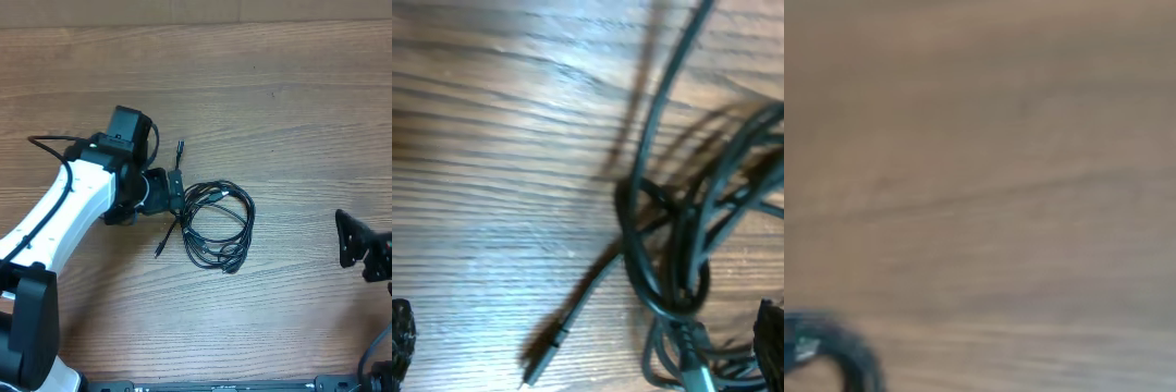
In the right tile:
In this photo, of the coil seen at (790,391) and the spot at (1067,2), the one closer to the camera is the coil seen at (790,391).
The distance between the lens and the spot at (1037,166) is 17.5 inches.
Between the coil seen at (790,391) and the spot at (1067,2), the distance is 16.1 inches.
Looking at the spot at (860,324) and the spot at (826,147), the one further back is the spot at (826,147).
